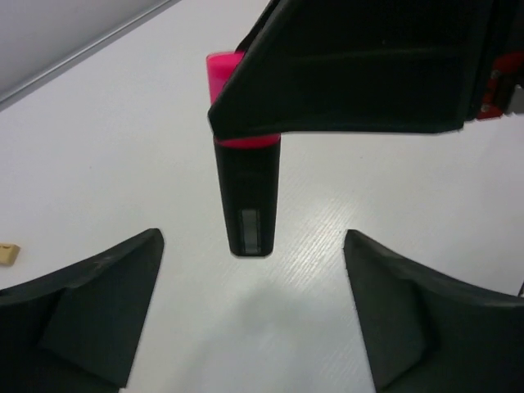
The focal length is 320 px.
The small beige block sits 0.355 metres from the gripper's fingertips.
